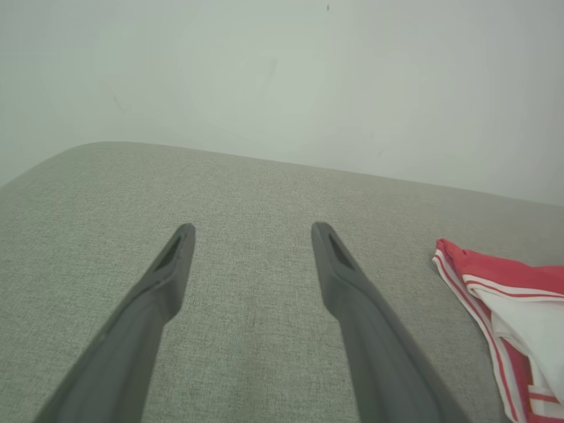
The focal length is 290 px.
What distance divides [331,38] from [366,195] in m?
0.332

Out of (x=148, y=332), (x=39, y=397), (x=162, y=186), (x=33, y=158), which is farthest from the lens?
(x=33, y=158)

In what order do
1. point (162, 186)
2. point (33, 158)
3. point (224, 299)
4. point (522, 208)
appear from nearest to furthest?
point (224, 299)
point (162, 186)
point (522, 208)
point (33, 158)

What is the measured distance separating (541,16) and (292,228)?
0.645 meters

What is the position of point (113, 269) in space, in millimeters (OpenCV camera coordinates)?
(-136, 47, 213)

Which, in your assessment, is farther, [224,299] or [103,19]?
[103,19]

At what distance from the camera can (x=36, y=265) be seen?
0.204 m

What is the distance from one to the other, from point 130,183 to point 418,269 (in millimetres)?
326

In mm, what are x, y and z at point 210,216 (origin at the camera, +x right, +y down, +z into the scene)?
(-75, 5, 290)

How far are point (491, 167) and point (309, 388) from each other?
2.365 ft

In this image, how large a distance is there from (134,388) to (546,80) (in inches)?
32.95

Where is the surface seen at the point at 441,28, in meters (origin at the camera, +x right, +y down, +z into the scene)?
(0.290, -0.334, 0.549)

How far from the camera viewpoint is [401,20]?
1.766ft

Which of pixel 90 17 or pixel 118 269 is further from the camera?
pixel 90 17

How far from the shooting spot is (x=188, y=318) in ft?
0.636

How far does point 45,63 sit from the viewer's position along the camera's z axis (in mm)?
512

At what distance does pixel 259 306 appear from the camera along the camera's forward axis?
0.213 meters

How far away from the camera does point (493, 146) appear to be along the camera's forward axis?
0.667 m

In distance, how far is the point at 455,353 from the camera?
0.214m

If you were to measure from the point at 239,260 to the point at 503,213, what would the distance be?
405mm

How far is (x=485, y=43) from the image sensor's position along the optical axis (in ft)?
1.856

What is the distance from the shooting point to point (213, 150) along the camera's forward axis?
629 mm

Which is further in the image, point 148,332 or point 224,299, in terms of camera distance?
point 224,299
